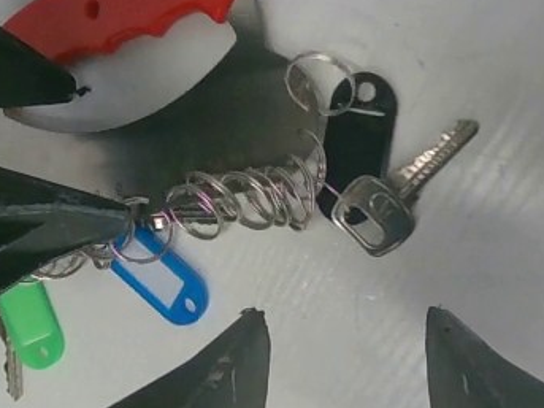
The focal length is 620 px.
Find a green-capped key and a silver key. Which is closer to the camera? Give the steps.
Green-capped key: at (24, 305), depth ~ 24.6 cm
Silver key: at (384, 202), depth ~ 19.6 cm
Compare the depths: 19.6 < 24.6
Closer: silver key
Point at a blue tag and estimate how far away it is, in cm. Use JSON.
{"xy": [168, 283], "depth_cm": 22.7}
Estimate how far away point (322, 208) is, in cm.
20.5
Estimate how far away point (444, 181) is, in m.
0.19
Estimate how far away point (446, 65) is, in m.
0.19
